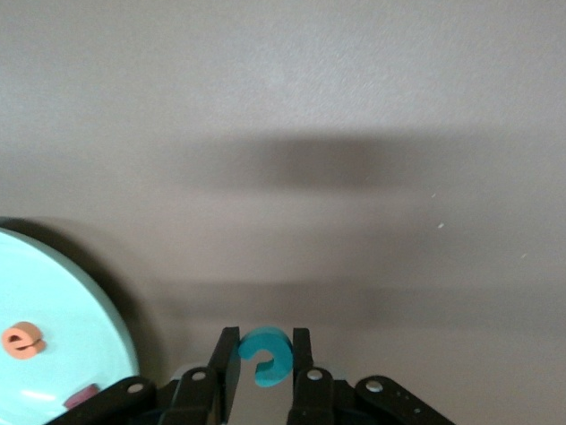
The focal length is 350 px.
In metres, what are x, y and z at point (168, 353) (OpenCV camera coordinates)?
(-0.078, 0.097, 0.237)

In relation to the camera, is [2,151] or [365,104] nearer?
[365,104]

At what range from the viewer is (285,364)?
144 millimetres

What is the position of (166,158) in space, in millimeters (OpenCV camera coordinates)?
(-68, -31, 201)

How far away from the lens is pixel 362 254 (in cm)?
20.0

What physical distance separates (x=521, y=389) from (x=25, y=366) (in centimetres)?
33.7

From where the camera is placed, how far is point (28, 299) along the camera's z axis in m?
0.236

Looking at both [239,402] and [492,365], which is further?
[239,402]

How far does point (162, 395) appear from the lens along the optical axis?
113 millimetres

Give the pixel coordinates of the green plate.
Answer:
(96, 311)

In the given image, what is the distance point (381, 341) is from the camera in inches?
8.38

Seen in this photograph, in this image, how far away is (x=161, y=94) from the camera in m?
0.192

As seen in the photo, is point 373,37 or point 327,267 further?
point 327,267

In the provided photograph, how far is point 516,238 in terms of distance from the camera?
18.6 cm

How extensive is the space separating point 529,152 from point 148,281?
9.08 inches

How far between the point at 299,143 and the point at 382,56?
0.196ft

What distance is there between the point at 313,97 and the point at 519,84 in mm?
101

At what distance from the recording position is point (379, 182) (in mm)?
188
